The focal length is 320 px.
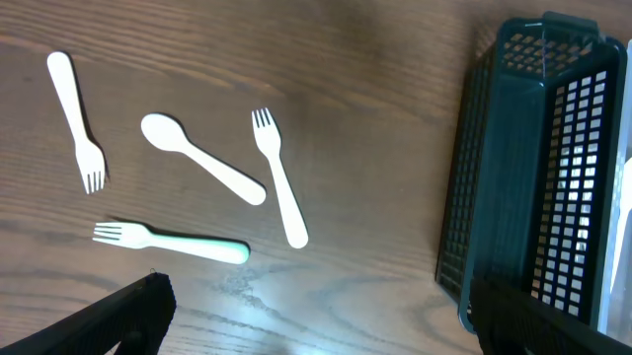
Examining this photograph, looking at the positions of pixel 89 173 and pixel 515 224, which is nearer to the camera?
pixel 89 173

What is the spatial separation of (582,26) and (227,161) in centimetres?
37.3

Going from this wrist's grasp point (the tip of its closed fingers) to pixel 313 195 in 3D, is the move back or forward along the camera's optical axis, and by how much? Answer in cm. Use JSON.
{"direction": "forward", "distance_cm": 26.6}

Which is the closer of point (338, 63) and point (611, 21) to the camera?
point (338, 63)

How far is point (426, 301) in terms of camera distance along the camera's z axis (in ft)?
1.19

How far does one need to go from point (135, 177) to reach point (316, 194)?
0.20m

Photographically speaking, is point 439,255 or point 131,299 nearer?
point 131,299

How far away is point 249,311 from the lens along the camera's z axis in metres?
0.35

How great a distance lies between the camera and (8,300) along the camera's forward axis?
0.33m

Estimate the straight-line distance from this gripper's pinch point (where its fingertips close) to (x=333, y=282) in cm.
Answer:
27.6

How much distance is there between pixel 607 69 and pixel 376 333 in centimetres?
35.7

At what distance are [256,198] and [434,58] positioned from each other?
266mm

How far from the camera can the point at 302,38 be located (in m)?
0.37

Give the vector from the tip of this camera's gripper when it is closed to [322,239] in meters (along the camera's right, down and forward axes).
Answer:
(0.005, 0.035, 0.264)

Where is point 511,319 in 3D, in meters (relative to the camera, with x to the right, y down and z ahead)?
(0.046, 0.034, 0.076)

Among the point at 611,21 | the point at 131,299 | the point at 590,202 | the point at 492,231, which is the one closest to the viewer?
the point at 131,299

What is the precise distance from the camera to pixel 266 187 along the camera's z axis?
14.09 inches

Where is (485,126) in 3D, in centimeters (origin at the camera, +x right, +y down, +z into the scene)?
(15.6, -4.8, 29.9)

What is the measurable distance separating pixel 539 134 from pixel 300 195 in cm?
29.4

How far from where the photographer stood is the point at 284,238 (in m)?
0.36

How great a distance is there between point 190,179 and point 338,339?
241mm

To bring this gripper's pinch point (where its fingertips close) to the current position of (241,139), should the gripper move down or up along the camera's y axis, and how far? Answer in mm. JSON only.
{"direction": "up", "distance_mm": 76}

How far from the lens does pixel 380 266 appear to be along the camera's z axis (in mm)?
362

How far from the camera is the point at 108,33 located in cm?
35.5

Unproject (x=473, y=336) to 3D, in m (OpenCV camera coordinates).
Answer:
(0.178, 0.183, 0.365)

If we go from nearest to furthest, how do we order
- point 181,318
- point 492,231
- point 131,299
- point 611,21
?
point 131,299 < point 181,318 < point 492,231 < point 611,21

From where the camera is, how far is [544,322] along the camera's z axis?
0.214 ft
